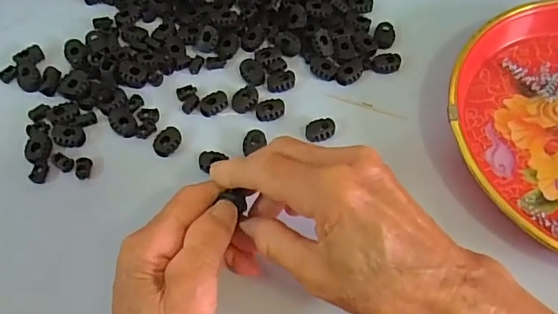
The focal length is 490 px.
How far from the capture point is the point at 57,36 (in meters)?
0.388

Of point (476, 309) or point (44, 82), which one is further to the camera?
point (44, 82)

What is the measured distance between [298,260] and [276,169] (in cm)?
4.7

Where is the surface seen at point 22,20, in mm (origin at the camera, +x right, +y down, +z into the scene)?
(-210, -112, 397)

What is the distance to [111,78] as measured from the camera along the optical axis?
362 mm

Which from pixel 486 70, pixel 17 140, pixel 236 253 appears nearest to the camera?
pixel 236 253

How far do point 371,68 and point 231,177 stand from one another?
177mm

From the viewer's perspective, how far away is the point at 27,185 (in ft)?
1.071

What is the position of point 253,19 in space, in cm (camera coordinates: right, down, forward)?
(-2.1, -11.2, 39.8)

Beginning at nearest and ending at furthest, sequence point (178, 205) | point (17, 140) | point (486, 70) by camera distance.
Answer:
point (178, 205), point (17, 140), point (486, 70)

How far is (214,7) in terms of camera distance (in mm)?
405

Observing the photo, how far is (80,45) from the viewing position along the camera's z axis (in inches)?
14.89

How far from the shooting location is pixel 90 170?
0.334 meters

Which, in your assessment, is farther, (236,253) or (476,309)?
(236,253)

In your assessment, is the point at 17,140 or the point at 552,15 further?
the point at 552,15

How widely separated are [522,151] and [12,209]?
355 mm

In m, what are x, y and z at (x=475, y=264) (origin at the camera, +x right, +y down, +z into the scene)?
(0.093, 0.051, 0.231)

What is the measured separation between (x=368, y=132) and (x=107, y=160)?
0.190 m

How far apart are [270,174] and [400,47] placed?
0.685ft

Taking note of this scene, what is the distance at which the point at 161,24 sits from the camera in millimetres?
395

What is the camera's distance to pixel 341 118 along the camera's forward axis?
367 mm

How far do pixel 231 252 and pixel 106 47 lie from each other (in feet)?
0.638

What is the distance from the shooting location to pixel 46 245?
323mm
